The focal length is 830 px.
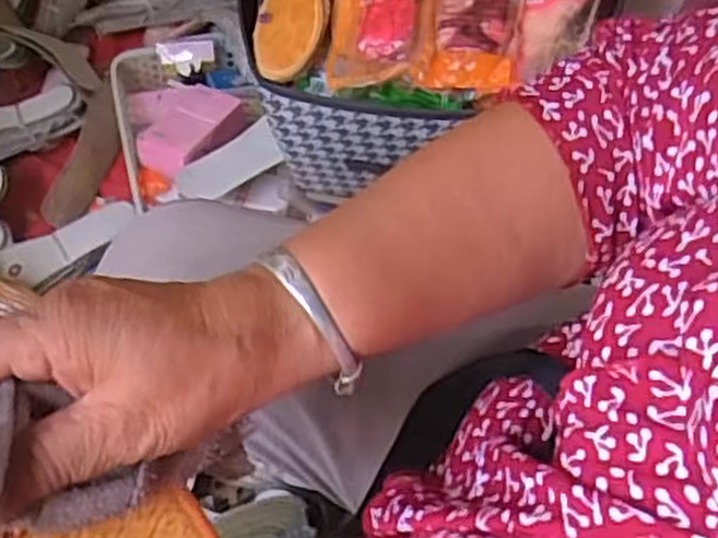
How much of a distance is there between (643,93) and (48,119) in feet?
2.765

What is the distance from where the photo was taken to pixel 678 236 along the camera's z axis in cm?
28.0

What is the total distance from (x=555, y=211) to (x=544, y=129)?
0.113 ft

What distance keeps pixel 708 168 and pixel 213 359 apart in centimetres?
18.9

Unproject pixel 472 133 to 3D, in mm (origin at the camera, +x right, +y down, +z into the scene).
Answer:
(47, -58, 345)

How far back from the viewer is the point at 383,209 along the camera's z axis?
32.3 centimetres

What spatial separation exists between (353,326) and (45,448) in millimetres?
110

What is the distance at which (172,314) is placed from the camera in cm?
28.1

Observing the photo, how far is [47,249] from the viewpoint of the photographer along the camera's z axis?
0.923 meters

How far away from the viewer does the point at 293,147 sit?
2.549 ft

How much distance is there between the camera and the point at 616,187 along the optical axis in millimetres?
347

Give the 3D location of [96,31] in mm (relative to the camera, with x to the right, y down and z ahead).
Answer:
(-371, -337, 1110)

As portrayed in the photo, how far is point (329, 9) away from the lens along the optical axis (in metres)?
0.720

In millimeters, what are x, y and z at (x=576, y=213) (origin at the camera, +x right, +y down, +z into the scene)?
(88, -25, 342)

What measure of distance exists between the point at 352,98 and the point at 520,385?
1.291ft

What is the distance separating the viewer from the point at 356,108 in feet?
2.233

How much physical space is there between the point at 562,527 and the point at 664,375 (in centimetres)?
5.3

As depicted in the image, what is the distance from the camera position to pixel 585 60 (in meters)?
0.359
